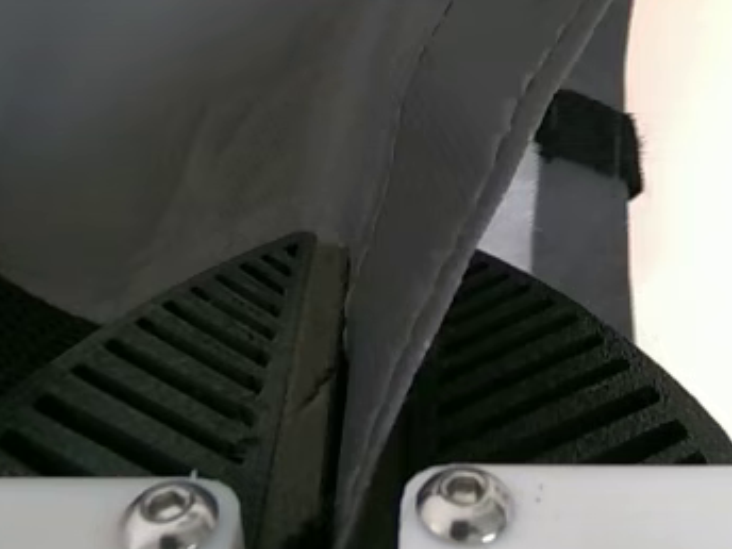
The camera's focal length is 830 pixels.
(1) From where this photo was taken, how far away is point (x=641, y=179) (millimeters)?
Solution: Around 373 millimeters.
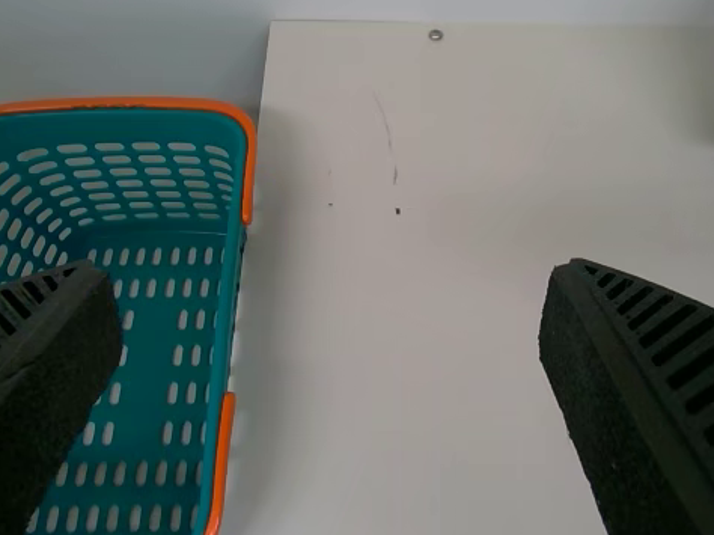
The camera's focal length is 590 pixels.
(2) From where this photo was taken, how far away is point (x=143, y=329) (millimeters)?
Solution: Around 594 millimeters.
